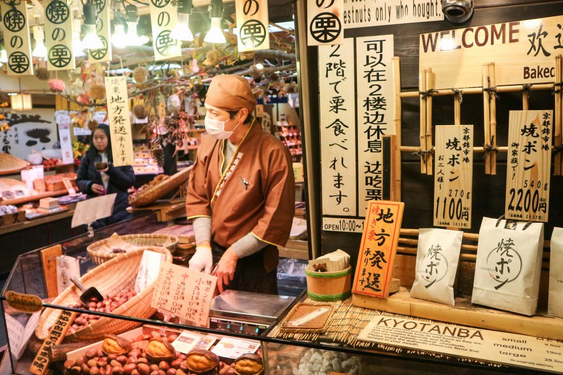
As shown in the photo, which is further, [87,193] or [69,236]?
[69,236]

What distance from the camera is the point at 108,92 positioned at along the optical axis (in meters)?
3.12

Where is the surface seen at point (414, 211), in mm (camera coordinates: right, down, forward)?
(753, 133, 2649)

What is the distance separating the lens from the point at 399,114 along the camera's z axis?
2.47 meters

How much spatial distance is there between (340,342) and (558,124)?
1.36 metres

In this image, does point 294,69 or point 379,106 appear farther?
point 294,69

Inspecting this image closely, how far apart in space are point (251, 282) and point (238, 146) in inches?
37.1

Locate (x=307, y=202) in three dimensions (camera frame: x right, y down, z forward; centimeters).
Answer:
(17, 9, 297)

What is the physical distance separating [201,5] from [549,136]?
9.59 ft

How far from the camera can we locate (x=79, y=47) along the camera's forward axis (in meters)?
3.49

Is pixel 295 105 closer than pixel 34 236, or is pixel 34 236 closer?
pixel 34 236

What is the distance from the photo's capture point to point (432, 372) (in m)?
1.66

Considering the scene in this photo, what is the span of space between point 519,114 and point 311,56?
129cm

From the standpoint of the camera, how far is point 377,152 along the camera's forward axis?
8.79 feet

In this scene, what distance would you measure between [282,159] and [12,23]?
2.17 metres

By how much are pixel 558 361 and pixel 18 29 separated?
12.3 ft

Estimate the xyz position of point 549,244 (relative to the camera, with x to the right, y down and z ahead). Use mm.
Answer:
(1252, 267, 2175)

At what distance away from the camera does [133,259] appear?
3.20 m

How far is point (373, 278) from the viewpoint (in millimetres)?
2293

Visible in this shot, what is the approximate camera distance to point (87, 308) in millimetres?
2724

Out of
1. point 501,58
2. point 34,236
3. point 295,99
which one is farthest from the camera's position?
point 295,99

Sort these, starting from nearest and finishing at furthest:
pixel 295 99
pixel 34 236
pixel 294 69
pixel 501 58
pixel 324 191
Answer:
pixel 501 58 < pixel 324 191 < pixel 294 69 < pixel 34 236 < pixel 295 99

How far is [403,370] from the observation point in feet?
5.63
